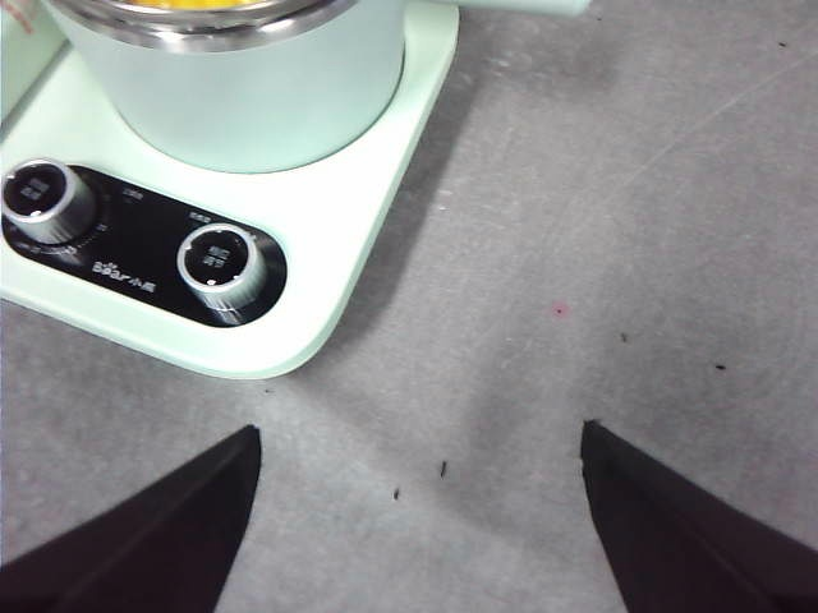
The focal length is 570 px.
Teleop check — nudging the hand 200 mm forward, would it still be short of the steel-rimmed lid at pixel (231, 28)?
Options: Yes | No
No

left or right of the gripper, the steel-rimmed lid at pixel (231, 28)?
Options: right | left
left

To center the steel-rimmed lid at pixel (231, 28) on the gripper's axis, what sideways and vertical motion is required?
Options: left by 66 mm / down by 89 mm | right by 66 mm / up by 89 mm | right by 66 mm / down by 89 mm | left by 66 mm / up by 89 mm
left by 66 mm / up by 89 mm

